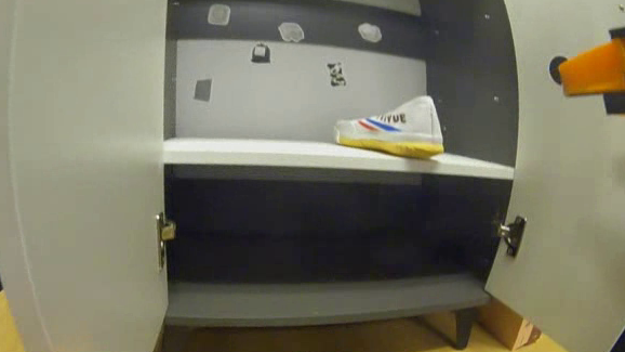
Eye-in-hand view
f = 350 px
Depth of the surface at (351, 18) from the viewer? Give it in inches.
23.1
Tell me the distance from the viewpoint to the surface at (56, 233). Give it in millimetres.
101
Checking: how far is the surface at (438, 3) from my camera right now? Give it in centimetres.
57.2
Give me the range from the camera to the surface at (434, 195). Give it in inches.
24.8
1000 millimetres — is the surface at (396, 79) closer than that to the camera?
Yes.
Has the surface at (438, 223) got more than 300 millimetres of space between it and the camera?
Yes.
